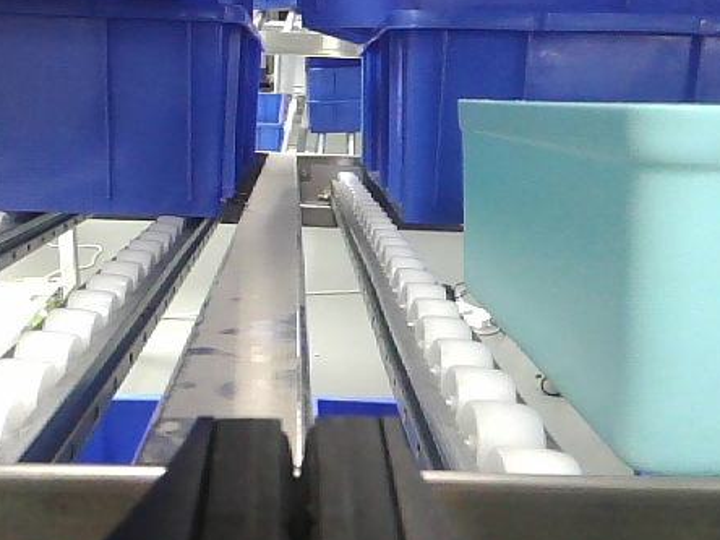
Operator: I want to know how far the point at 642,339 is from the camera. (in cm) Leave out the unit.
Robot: 25
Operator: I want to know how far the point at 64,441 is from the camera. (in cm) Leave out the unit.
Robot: 32
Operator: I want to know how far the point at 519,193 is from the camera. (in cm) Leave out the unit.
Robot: 38
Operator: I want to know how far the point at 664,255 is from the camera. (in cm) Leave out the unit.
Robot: 24
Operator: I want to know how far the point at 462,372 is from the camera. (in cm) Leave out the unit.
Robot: 35
